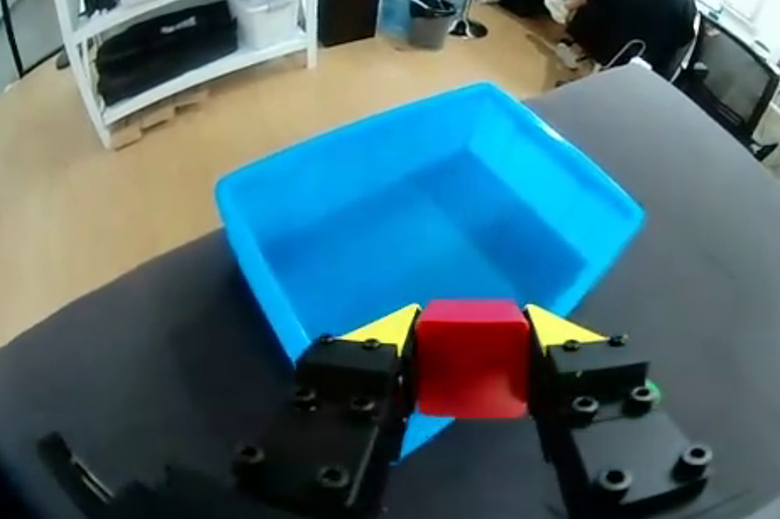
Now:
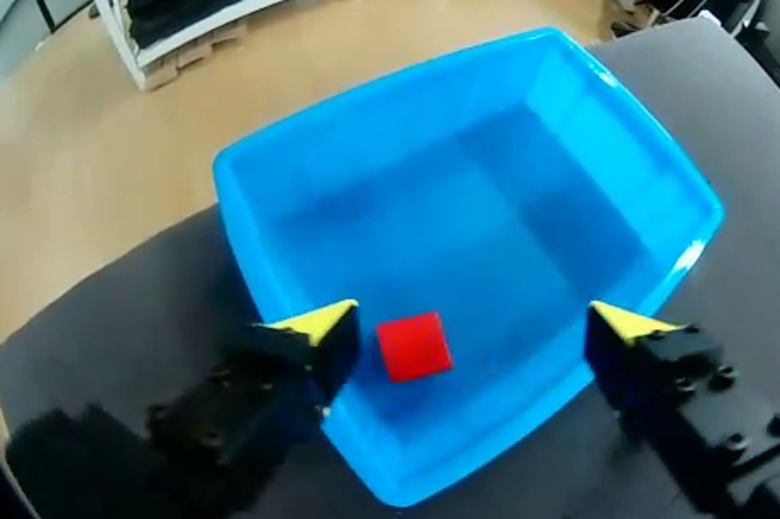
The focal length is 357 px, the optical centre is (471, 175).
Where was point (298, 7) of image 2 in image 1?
[256, 75]
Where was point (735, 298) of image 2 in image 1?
[678, 298]
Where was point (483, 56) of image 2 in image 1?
[429, 107]
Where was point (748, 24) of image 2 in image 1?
[687, 66]
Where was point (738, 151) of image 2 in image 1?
[669, 175]
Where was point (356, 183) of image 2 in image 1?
[328, 216]
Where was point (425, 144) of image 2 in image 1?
[384, 184]
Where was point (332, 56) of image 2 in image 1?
[289, 124]
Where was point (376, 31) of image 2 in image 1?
[330, 100]
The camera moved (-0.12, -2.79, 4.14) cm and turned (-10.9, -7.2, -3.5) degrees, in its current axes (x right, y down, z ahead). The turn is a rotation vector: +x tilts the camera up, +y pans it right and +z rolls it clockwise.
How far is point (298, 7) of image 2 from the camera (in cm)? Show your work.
Same point in image 1: (256, 75)
Lens distortion: too large to triangulate
Depth by eye ≈ 139.1 cm
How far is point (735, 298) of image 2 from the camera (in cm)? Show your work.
Same point in image 1: (678, 298)
Lens distortion: too large to triangulate
Depth by eye ≈ 22.2 cm
